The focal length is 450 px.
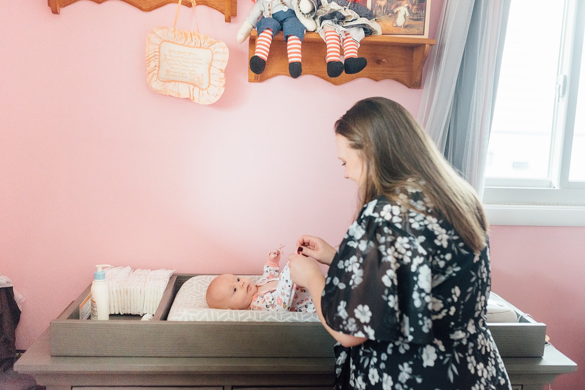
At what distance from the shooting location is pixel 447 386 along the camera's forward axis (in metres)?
1.10

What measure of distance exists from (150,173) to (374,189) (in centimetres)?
116

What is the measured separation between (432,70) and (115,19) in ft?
4.45

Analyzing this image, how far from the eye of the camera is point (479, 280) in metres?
1.13

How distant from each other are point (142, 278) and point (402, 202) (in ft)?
4.06

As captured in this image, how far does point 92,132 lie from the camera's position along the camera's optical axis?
1.91 meters

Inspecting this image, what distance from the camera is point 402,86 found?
6.65 feet

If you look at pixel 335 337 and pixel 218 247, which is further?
pixel 218 247

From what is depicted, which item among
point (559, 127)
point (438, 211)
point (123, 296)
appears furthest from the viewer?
point (559, 127)

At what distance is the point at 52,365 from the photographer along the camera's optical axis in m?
1.38

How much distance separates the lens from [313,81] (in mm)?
1986

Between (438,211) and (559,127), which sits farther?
(559,127)

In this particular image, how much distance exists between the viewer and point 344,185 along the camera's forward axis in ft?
6.80

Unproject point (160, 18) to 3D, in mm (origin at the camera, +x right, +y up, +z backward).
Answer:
(-554, 742, -1873)

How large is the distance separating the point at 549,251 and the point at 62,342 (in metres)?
2.15

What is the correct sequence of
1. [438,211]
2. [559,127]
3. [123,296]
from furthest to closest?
1. [559,127]
2. [123,296]
3. [438,211]

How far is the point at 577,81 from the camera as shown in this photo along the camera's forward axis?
7.01ft

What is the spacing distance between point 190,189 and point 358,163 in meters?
1.01

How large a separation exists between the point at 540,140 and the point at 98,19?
2.13 m

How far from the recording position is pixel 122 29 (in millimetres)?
1863

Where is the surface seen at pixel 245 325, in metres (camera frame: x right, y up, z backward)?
(-0.15, -0.43, -1.45)

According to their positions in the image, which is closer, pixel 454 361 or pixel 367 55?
pixel 454 361

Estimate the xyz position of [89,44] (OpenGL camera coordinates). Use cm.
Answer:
(-85, 63, -186)
